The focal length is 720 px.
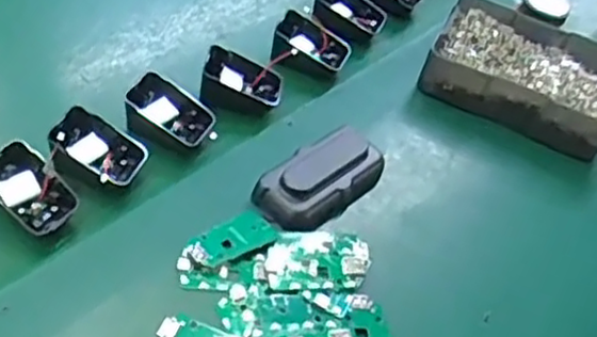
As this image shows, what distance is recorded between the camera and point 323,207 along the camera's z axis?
0.524 m

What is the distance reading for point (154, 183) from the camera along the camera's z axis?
21.45 inches

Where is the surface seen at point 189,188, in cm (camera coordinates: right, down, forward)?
(-8.5, 1.5, 54.8)

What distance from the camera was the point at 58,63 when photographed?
2.932ft

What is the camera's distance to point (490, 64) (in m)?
0.676

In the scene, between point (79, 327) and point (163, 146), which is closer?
point (79, 327)

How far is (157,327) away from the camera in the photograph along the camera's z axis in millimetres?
450

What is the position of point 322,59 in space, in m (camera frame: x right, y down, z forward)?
(0.021, -0.101, 0.665)

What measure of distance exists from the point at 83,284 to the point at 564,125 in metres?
0.410

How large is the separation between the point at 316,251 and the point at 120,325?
0.461 feet

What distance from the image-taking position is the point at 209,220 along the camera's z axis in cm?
52.8

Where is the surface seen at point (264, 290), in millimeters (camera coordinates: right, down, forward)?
(-23, 79, 478)

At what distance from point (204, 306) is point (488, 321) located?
0.636 feet

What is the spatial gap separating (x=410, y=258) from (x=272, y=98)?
175 mm

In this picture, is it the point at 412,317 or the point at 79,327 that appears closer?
the point at 79,327

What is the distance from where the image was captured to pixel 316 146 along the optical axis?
0.551 m

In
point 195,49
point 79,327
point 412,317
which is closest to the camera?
point 79,327

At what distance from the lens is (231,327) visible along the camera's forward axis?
18.19 inches

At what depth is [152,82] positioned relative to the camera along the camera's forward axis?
571 mm

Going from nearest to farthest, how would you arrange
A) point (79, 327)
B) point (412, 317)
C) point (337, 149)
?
point (79, 327), point (412, 317), point (337, 149)

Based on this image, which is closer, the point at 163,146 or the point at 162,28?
the point at 163,146

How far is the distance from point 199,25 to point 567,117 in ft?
1.102

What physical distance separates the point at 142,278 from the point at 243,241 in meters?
0.074
